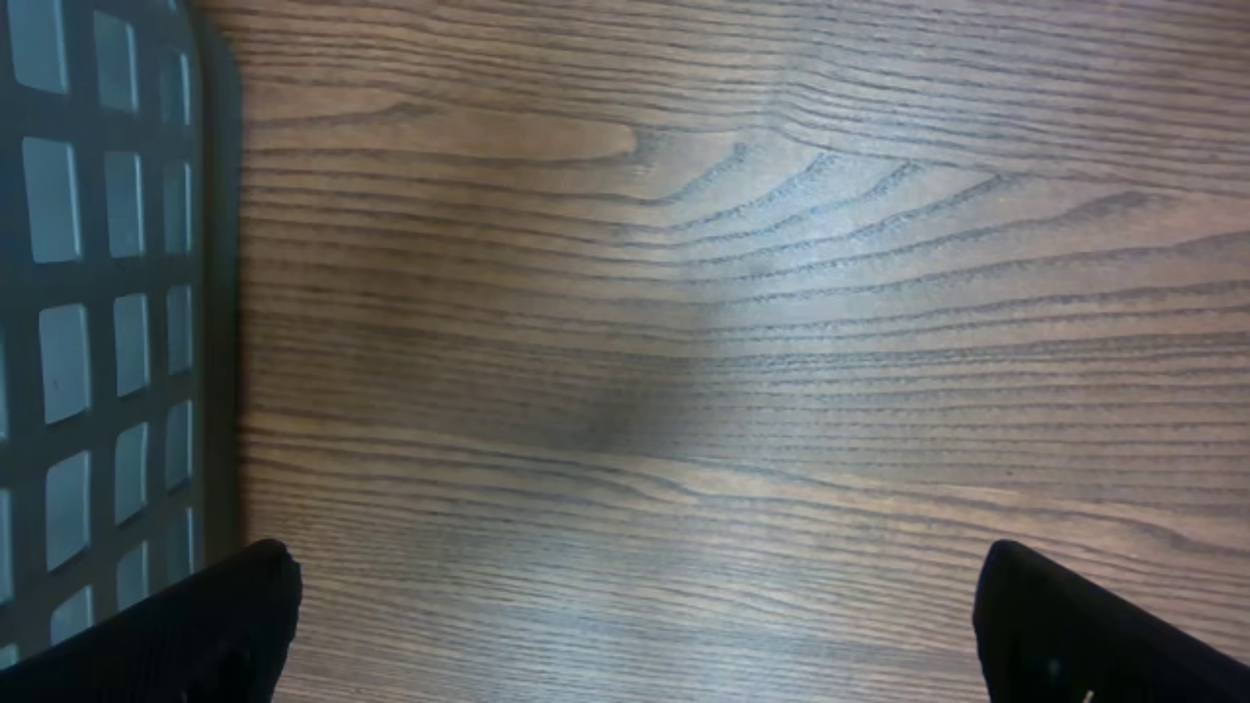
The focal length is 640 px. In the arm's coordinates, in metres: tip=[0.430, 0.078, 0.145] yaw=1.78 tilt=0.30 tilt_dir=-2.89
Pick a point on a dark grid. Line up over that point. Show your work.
Dark grid: at (67, 118)
Where the gripper would land: (630, 378)
Error right in the image ≈ -0.125 m
Error up in the image ≈ 0.076 m
Image right, in the arm's axes = (cos(yaw), sin(yaw)) = (cos(1.78), sin(1.78)) = (-0.208, 0.978)
Image up, in the arm's axes = (-sin(yaw), cos(yaw)) = (-0.978, -0.208)
Move = error right * image right + error up * image up = -0.125 * (-0.208, 0.978) + 0.076 * (-0.978, -0.208) = (-0.048, -0.138) m
Goal = tip + move = (0.430, 0.078) + (-0.048, -0.138) = (0.382, -0.060) m
Length of the move = sqrt((-0.048)^2 + (-0.138)^2) = 0.146 m
Lined up to begin with (within 0.02 m)? 0.146 >= 0.02, so no
